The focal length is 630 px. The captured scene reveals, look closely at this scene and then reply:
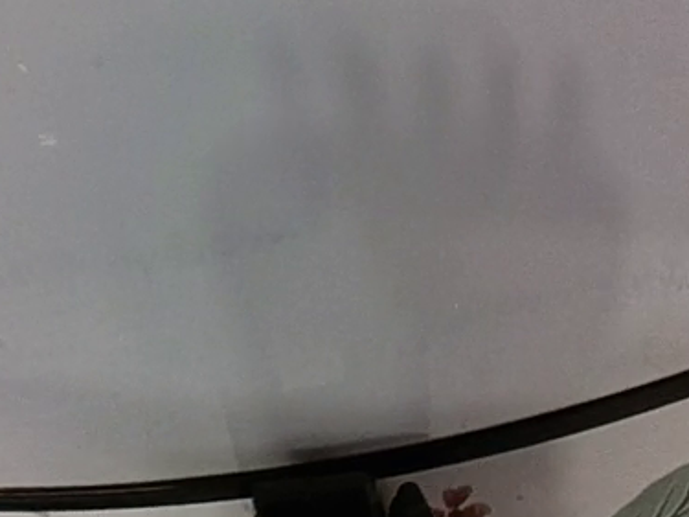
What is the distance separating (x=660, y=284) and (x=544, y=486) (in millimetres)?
42

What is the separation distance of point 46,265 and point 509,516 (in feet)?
0.309

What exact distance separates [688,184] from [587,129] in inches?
0.92

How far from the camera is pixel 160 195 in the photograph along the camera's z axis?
0.107 m

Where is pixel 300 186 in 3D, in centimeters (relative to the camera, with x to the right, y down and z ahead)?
(-0.8, -1.2, 10.6)

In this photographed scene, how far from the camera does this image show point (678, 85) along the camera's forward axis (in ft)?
0.340

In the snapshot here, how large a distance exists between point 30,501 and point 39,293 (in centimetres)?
4.2

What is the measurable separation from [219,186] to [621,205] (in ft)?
0.236

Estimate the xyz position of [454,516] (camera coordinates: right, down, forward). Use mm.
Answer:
(19, 44, 100)

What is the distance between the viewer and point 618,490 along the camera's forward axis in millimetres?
99

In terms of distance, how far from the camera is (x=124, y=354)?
10.9cm

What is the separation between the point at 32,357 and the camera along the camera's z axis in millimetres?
109

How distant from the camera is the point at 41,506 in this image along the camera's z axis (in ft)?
0.349

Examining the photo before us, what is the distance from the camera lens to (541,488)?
0.327 ft

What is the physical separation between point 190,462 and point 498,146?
7.9cm

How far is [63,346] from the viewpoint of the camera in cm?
10.9

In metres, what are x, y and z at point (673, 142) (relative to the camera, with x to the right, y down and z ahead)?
(0.061, -0.020, 0.104)

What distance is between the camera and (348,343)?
0.109m
